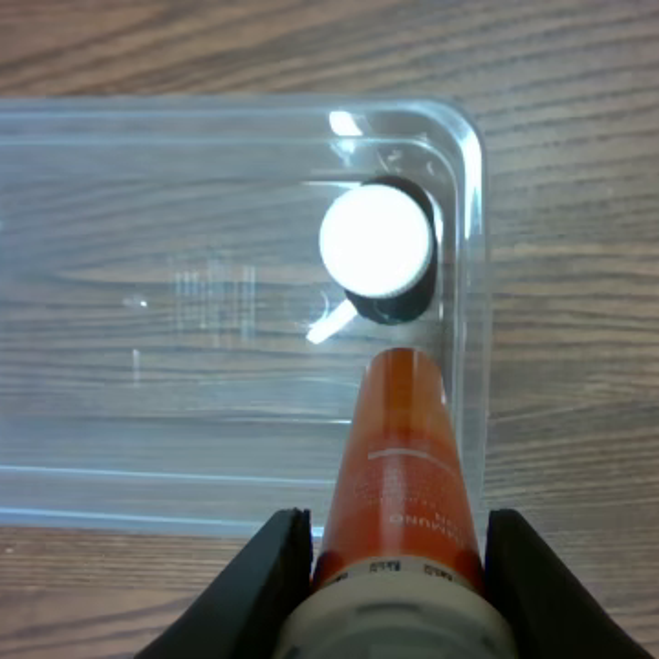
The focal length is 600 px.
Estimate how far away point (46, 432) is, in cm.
29.5
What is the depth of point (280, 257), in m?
0.28
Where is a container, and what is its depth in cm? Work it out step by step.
Pixel: (94, 341)
Opposite edges: (151, 99), (151, 529)
Span in the image = 529 - 99 = 430 px
Actual span ≈ 20.8 cm
Depth = focal length * actual span / span in the image = 600 * 20.8 / 430 = 29.0 cm
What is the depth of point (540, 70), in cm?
25.8
